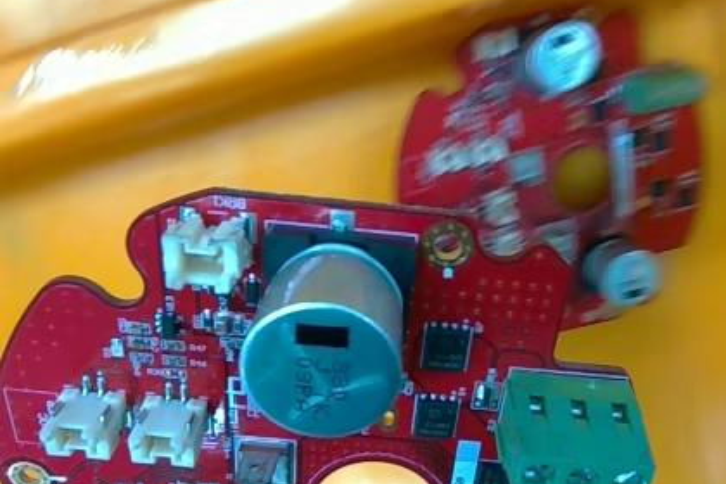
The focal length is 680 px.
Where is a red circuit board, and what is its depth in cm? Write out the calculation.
Position in the image: (496, 146)
Edges: (403, 136), (697, 136)
Apparent size = 697 - 403 = 294 px
Actual size ~ 8.4 cm
Distance = focal length * actual size / apparent size = 680 * 8.4 / 294 = 19.4 cm
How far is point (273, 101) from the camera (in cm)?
19.2
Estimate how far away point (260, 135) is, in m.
0.200
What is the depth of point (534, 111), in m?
0.186
